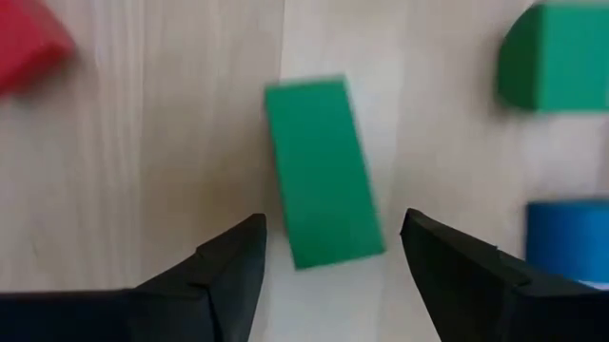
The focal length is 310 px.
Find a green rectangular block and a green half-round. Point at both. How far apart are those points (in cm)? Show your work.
Green rectangular block: pixel (324, 171), depth ≈ 10.0 cm
Green half-round: pixel (552, 66), depth ≈ 10.6 cm
Gap in the image plane ≈ 8.7 cm
Depth gap = 10.6 − 10.0 = 0.6 cm
Distance = √(gap in the image plane² + depth gap²) = √(8.7² + 0.6²) = 8.7 cm
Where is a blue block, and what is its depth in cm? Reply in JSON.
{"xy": [571, 237], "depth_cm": 12.0}
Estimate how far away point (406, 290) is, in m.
0.13
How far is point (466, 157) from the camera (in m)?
0.13
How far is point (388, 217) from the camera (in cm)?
12.5
